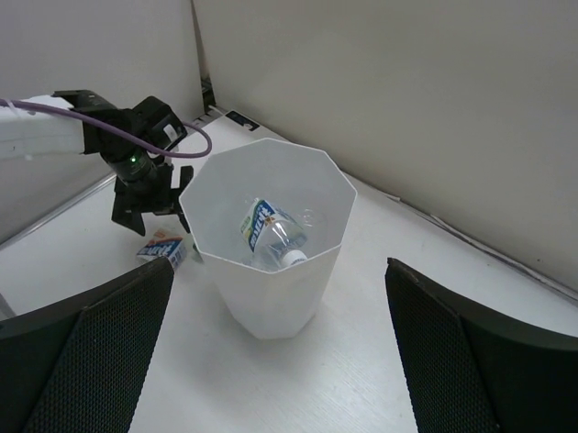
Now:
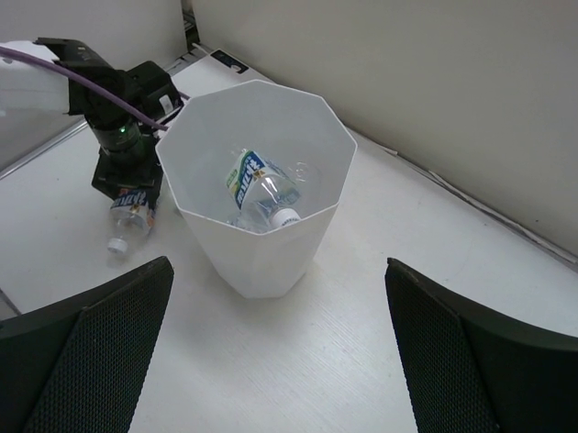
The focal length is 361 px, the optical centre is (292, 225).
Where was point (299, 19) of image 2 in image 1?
[305, 83]
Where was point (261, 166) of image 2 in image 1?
[272, 213]
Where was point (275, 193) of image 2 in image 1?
[285, 236]
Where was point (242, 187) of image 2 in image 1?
[255, 232]
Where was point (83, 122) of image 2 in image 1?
[110, 177]
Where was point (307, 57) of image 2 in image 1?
[313, 115]
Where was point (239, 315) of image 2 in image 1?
[252, 355]
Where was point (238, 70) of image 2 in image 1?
[250, 127]
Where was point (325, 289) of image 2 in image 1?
[334, 330]
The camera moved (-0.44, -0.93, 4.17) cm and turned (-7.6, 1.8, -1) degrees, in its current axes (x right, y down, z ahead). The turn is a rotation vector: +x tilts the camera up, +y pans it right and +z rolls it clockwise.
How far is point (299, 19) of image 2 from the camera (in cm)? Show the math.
Match in image 1: (305, 83)
Lens distortion: small
Corrected for the turn = (305, 83) rotated by (7.6, -1.8, 1) degrees = (297, 25)
Shift in y = 25 − 19 = 6 px, too small to triangulate
Depth by eye ≈ 71.5 cm
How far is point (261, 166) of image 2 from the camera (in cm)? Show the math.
Match in image 1: (272, 213)
Lens distortion: small
Corrected for the turn = (272, 213) rotated by (7.6, -1.8, 1) degrees = (261, 164)
Shift in y = 164 − 166 = -2 px, too small to triangulate
Depth by eye ≈ 42.1 cm
